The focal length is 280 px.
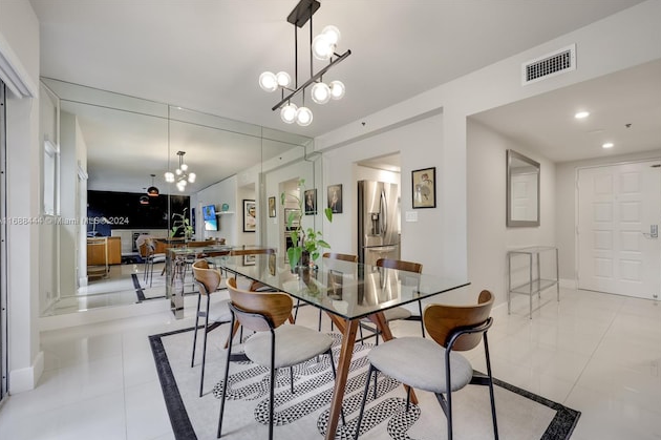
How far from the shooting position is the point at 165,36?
233 centimetres

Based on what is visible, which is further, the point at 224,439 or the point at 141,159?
the point at 141,159

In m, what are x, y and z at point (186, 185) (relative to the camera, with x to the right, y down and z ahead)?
(-2.06, -0.50, 4.04)

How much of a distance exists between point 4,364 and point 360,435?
7.58ft

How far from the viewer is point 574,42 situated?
2.26 meters

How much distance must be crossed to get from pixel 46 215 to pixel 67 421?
2213mm

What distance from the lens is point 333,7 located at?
6.67ft

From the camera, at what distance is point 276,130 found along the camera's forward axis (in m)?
4.77

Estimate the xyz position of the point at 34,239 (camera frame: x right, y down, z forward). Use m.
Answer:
(-2.09, 0.14, 1.99)

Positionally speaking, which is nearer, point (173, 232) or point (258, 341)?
point (258, 341)

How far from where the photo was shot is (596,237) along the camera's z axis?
466 centimetres

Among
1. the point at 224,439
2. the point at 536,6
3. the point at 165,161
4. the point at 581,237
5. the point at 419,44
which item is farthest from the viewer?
the point at 581,237

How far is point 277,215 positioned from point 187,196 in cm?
167

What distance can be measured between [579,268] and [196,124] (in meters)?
6.56

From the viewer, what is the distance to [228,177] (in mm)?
4726

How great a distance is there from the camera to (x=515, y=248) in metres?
3.82

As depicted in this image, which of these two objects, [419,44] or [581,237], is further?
[581,237]

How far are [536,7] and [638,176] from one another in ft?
12.9

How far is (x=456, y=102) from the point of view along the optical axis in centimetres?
304

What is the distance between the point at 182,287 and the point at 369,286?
2.79 meters

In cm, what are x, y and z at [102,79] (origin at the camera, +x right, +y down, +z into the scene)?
(-243, -150, 302)

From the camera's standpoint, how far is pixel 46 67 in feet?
9.14

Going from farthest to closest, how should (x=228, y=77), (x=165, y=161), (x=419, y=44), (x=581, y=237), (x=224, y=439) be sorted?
(x=581, y=237), (x=165, y=161), (x=228, y=77), (x=419, y=44), (x=224, y=439)
